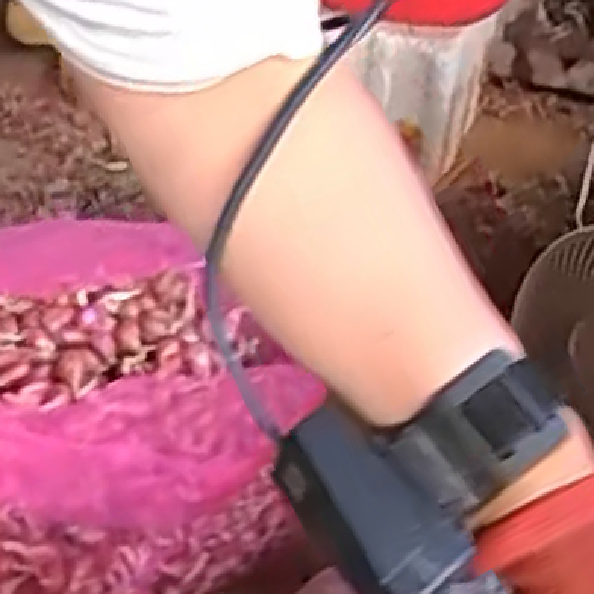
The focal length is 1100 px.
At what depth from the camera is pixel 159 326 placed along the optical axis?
3.633ft

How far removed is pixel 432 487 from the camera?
36.6cm

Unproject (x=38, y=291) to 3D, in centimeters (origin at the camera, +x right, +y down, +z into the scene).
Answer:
(-26.5, -0.6, 114.0)

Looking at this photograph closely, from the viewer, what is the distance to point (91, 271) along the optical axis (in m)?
1.14

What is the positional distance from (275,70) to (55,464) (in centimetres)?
72.1

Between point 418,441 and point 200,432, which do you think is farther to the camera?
point 200,432

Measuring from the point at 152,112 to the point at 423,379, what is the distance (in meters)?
0.13

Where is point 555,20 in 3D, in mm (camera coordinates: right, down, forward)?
(577, -617, 2437)

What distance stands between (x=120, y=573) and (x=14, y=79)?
1.60m

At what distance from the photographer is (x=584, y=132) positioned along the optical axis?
2430 millimetres

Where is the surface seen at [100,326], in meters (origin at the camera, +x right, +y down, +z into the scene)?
(-0.197, 0.030, 1.114)

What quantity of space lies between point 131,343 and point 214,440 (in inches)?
5.02

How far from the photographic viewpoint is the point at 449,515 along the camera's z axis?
35.9 centimetres

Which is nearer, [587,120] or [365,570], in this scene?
[365,570]

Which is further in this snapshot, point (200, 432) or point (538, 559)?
point (200, 432)

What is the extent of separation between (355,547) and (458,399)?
60 millimetres

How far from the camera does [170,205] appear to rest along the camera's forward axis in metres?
0.39

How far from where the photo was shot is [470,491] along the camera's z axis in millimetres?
362

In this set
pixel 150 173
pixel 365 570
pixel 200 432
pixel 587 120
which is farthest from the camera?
pixel 587 120

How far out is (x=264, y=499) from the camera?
1201 mm

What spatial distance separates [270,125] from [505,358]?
0.370 feet

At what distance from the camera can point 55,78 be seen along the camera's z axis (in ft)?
7.69

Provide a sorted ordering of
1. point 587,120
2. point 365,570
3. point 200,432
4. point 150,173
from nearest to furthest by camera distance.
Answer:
1. point 365,570
2. point 150,173
3. point 200,432
4. point 587,120
